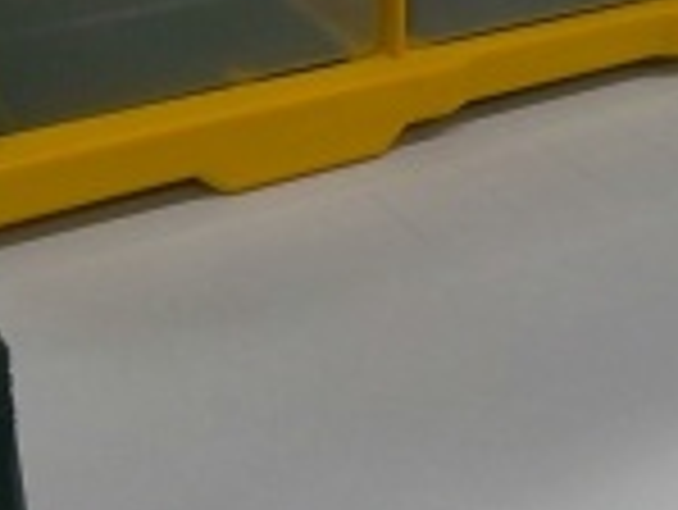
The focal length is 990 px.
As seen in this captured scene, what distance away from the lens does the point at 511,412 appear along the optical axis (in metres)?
0.203

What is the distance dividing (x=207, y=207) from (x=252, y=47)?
0.045m

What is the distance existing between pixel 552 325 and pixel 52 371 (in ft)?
0.370

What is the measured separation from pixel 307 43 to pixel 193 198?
54mm

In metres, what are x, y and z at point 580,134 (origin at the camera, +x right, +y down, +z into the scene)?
(0.076, -0.038, 0.308)

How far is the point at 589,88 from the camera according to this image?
33.5 centimetres

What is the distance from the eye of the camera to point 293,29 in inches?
10.98

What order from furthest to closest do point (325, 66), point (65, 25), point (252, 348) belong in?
point (325, 66) > point (65, 25) > point (252, 348)

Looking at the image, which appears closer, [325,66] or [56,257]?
[56,257]

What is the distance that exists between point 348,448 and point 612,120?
16.9 centimetres

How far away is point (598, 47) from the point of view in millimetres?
320

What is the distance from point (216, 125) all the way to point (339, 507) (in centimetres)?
12.1

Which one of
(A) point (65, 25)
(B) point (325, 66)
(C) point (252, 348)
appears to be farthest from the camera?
(B) point (325, 66)

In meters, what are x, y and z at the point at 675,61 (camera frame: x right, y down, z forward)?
(0.122, -0.070, 0.354)

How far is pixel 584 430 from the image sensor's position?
0.650ft

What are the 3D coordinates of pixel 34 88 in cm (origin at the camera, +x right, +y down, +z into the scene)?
(-7.5, -4.1, 25.5)

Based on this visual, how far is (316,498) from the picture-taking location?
0.605 feet

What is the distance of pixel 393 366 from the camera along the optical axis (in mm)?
217

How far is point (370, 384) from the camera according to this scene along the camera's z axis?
0.695 ft

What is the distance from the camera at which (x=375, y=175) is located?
0.289 m

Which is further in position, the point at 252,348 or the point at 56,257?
the point at 56,257

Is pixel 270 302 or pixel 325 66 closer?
pixel 270 302

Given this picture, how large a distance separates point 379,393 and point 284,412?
0.068ft
